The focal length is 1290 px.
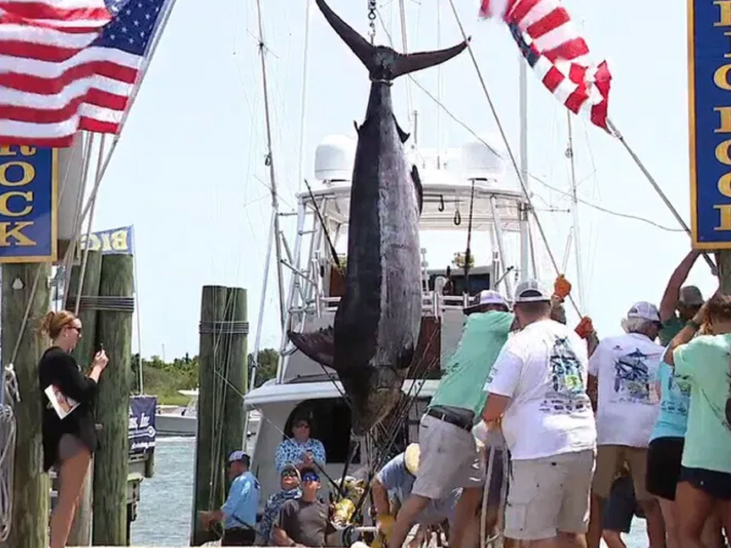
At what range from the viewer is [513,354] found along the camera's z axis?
14.8 ft

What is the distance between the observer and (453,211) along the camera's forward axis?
11.5m

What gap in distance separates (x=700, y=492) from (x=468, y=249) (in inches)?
221

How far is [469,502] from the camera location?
18.7 ft

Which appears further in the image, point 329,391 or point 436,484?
point 329,391

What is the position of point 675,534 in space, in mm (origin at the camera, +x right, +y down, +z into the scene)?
(1172, 984, 4848)

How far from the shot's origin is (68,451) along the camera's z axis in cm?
575

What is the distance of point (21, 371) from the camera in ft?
20.1

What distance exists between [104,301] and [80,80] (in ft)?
9.27

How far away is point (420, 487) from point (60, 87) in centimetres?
247

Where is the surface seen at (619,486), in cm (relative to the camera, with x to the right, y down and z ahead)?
(128, 107, 647)

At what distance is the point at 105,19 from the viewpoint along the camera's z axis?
606cm

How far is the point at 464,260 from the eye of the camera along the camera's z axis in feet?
39.8

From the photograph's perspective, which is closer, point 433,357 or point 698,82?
point 698,82

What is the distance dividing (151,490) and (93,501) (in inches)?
724

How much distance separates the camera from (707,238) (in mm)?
5102

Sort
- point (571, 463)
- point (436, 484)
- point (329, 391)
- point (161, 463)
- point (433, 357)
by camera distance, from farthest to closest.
point (161, 463)
point (329, 391)
point (433, 357)
point (436, 484)
point (571, 463)

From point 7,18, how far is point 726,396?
3.68 meters

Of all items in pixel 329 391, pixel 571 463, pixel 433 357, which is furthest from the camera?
pixel 329 391

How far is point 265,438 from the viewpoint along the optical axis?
1122cm

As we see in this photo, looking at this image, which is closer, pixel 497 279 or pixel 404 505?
pixel 404 505

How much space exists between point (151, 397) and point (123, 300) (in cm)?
861

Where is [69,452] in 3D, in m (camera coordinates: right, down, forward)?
(-1.30, 0.79, 5.75)
